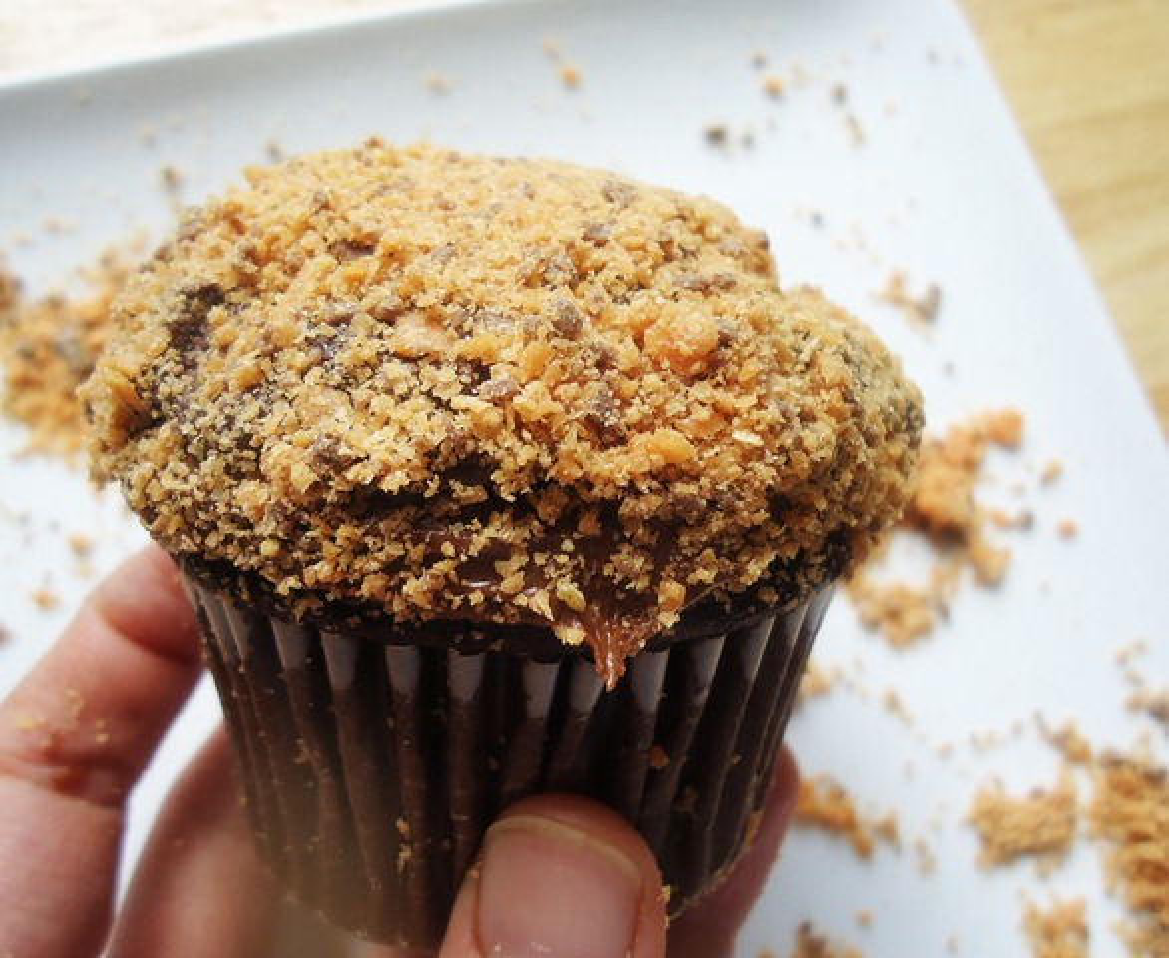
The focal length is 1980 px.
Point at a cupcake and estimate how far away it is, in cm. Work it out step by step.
Location: (491, 505)
Opposite edges: (126, 290), (796, 679)
Apparent size = sqrt((796 - 126)^2 + (679 - 290)^2) = 775 px
Physical size: about 6.8 cm
Distance from the camera = focal length * physical size / apparent size = 1980 * 6.8 / 775 = 17.4 cm
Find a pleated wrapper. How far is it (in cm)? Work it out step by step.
Location: (489, 743)
Opposite edges: (238, 761), (782, 731)
Apparent size = sqrt((782 - 238)^2 + (761 - 731)^2) = 545 px
Physical size: about 5.2 cm
Distance from the camera = focal length * physical size / apparent size = 1980 * 5.2 / 545 = 18.9 cm
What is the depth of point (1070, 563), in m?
0.254
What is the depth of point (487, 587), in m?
0.165
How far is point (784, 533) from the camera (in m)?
0.172
